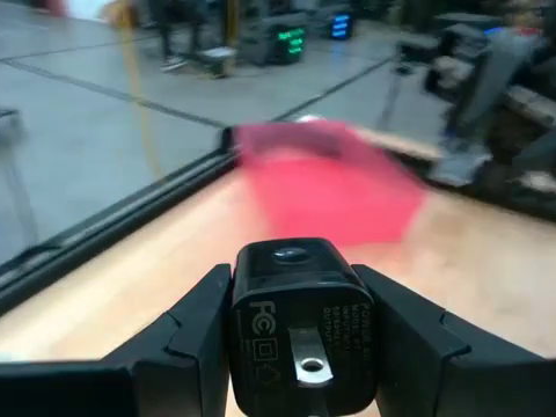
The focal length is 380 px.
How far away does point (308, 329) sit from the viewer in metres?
0.081

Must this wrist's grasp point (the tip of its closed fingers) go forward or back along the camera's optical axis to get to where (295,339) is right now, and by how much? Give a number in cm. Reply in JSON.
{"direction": "back", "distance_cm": 3.1}

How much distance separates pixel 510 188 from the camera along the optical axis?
58.0 centimetres

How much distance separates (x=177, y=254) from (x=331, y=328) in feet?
1.213

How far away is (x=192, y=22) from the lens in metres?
4.220

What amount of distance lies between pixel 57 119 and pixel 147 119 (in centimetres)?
69.8

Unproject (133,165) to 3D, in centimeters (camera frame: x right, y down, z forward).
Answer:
(-91.2, -27.4, 231.9)

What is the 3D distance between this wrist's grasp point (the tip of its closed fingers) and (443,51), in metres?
0.285

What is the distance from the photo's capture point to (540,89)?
0.279 metres

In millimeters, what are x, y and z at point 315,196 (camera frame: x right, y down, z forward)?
(54, -18, 559)

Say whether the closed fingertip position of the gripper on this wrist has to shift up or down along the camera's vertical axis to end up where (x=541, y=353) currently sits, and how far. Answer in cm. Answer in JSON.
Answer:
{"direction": "down", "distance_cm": 11.3}

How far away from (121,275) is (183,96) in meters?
3.425

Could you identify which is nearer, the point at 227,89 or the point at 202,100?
the point at 202,100

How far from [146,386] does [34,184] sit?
7.946 ft

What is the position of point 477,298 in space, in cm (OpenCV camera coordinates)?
(21.2, 9.6, 40.9)

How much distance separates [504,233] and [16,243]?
1845 mm

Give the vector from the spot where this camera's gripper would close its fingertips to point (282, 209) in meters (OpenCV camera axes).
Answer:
(0.000, -0.020, 0.303)

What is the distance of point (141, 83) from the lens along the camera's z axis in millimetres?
3769

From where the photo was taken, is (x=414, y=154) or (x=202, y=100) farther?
(x=202, y=100)

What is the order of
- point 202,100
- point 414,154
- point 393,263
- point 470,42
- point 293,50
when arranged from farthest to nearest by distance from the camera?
point 293,50, point 202,100, point 414,154, point 393,263, point 470,42

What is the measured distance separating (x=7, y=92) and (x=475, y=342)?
4221 mm

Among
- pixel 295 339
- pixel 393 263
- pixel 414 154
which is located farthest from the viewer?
pixel 414 154

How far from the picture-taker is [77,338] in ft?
1.054

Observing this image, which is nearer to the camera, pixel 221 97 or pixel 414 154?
pixel 414 154

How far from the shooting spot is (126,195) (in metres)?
2.027

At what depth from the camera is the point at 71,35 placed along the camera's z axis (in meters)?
5.051

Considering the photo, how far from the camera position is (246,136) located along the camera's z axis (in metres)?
0.564
